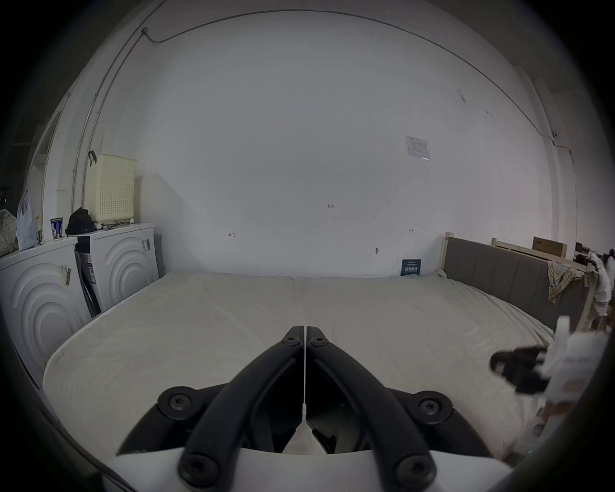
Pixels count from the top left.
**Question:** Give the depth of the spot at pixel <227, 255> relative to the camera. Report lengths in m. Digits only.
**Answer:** 1.16

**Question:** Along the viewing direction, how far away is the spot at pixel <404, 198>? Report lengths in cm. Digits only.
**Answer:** 114

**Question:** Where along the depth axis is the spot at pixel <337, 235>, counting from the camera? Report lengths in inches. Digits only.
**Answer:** 46

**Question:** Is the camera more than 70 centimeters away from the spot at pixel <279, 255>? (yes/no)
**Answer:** yes

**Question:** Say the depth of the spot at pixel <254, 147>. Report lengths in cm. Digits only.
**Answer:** 104

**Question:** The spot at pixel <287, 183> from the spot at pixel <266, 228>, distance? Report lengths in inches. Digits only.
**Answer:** 12

